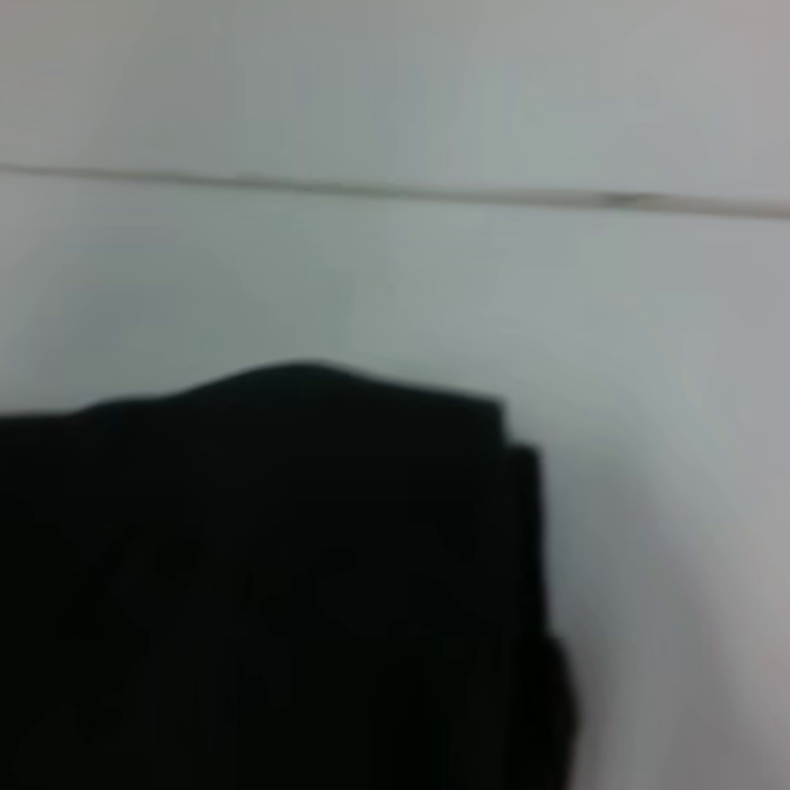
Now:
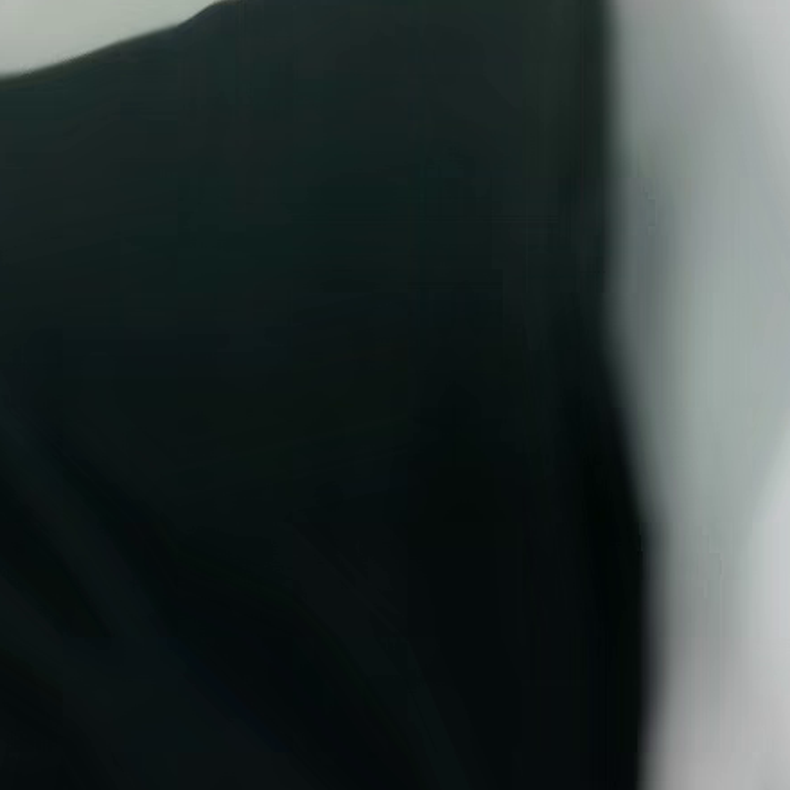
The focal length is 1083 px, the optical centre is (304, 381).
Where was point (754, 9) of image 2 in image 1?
[735, 511]
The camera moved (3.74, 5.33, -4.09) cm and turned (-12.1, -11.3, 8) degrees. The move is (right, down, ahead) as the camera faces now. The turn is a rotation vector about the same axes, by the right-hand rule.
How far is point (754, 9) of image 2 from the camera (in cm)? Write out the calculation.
In image 1: (735, 511)
Lens distortion: small
Corrected for the turn = (735, 511) rotated by (12.1, 11.3, -8) degrees = (1008, 199)
Parallax in x = 1008 − 754 = 254 px
Pixels from centre = 1008 − 304 = 704 px
Depth = (focal length × move right − pixels from centre × move ahead) ÷ parallax = (1083 × 3.74 − 704 × (-4.09)) ÷ 254 = (4050.42 − (-2879.36)) ÷ 254 = 6929.78 ÷ 254 = 27.3 cm
